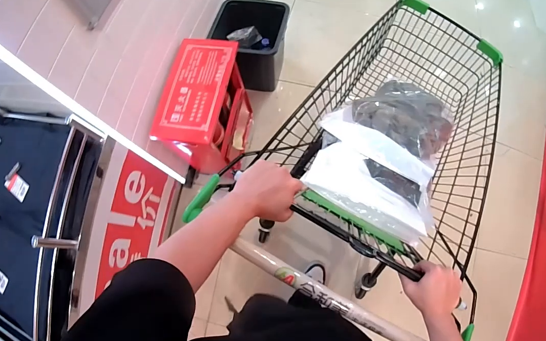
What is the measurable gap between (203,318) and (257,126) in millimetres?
892

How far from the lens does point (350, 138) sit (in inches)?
33.24

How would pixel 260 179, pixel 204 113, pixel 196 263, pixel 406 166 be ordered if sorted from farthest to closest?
pixel 204 113, pixel 406 166, pixel 260 179, pixel 196 263

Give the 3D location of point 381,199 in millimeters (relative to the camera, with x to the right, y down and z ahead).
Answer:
(272, 70, 756)

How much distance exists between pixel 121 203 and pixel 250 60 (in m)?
0.807

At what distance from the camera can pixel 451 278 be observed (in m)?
0.433

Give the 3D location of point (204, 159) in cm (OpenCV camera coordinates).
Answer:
(-29.7, -5.2, 135.4)

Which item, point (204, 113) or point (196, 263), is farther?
point (204, 113)

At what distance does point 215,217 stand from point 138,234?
667 millimetres

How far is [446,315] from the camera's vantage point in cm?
41.4

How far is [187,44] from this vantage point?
96.1cm

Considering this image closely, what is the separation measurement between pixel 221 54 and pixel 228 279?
2.971 ft

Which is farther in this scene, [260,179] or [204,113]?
[204,113]

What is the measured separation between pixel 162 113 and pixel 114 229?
0.376m

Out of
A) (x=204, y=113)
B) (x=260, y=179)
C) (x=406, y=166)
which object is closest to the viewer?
(x=260, y=179)

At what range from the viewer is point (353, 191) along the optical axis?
30.10 inches

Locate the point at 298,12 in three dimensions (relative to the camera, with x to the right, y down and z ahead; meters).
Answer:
(0.131, -0.892, 1.614)

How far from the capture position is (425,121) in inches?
32.43

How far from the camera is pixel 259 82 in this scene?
1.372 metres

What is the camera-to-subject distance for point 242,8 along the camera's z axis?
1.277 metres

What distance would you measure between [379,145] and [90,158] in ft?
2.480

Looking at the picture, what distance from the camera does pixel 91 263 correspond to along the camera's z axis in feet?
2.347

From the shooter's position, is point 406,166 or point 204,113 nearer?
point 406,166
